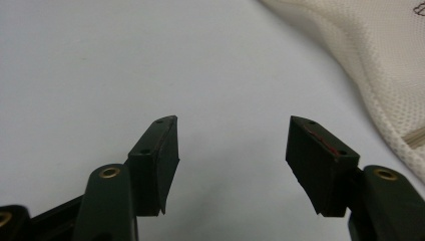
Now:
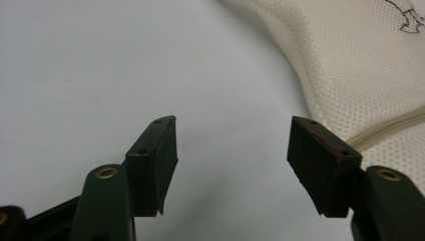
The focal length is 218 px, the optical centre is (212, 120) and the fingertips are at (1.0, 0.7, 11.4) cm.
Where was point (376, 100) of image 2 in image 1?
out of view
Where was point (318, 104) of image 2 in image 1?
[376, 100]
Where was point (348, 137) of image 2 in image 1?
[408, 130]
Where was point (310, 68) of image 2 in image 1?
[368, 67]
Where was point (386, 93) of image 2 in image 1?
out of view
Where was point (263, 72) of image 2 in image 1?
[317, 72]
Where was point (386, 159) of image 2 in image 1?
out of view
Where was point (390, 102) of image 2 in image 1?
out of view
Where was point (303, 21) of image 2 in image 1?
[361, 26]
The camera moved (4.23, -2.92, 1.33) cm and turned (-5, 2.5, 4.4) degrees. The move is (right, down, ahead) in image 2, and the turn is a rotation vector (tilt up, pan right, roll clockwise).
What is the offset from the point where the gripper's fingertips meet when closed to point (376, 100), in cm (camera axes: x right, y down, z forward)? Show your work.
Same point in image 1: out of view, so can't triangulate
Estimated depth ≈ 17.5 cm
Right of the camera = (x - centre x) × depth / focal length = (376 - 212) × 17.5 / 218 = 13.2 cm
Down from the camera = (y - centre y) × depth / focal length = (100 - 120) × 17.5 / 218 = -1.6 cm
From the fingertips = (right, down, depth) - fingertips = (13.2, -1.6, 17.5) - (1.0, 0.7, 11.4) = (12.2, -2.3, 6.1) cm
Between the fingers? no
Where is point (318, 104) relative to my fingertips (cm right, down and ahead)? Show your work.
Same point in image 1: (376, 100)
Lens distortion: small
With the camera's turn undone = (376, 100) rotated by (5, -2.5, -4.4) degrees = (361, 70)
Disparity in x = 361 - 318 = 43 px
Pixels from centre = 361 - 212 = 149 px
Depth = (focal length × move right - pixels from centre × move ahead) / disparity = (218 × 4.23 - 149 × 1.33) / 43 = (922.14 - 198.17) / 43 = 723.97 / 43 = 16.8 cm
Right of the camera = (x - centre x) × depth / focal length = (318 - 212) × 16.8 / 218 = 8.2 cm
Down from the camera = (y - centre y) × depth / focal length = (104 - 120) × 16.8 / 218 = -1.2 cm
From the fingertips = (right, down, depth) - fingertips = (8.2, -1.2, 16.8) - (1.0, 0.7, 11.4) = (7.2, -1.9, 5.4) cm
Between the fingers? no
